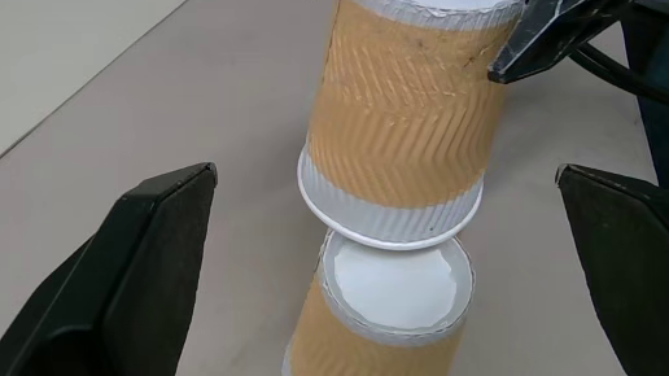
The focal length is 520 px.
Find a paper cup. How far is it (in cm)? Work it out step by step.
Pixel: (396, 154)
Edges: (323, 72), (499, 109)
Apparent size = sqrt((499 - 323)**2 + (109 - 72)**2) = 180 px
Physical size ~ 5.2 cm
Distance from the camera = focal length * physical size / apparent size = 520 * 5.2 / 180 = 15.0 cm
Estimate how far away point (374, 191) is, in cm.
16.1
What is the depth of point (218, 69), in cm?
38.1
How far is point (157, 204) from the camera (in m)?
0.075
